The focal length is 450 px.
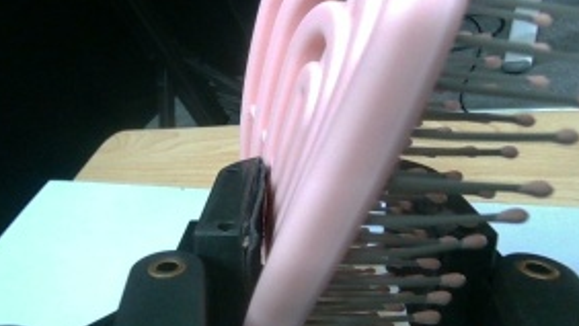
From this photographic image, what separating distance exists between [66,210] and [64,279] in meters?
0.091

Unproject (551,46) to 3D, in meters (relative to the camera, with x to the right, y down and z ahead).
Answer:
(0.701, -0.313, 1.212)

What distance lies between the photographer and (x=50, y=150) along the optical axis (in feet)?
3.775

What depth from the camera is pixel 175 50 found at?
1.328 meters

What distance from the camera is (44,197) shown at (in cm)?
44.8

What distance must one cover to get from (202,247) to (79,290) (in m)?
0.301

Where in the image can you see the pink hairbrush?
(339, 134)

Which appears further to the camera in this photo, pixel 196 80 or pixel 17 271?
pixel 196 80

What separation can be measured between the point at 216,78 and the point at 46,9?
50.2 cm

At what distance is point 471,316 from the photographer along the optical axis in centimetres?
8.0

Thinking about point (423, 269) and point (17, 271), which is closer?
point (423, 269)

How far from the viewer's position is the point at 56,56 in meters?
1.162

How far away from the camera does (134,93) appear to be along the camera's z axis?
1405 millimetres

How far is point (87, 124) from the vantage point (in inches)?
49.35

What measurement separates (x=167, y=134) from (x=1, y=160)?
780 millimetres

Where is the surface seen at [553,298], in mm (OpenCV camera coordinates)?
(39, 20, 66)

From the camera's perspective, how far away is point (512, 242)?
0.227m

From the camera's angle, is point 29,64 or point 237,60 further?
point 237,60
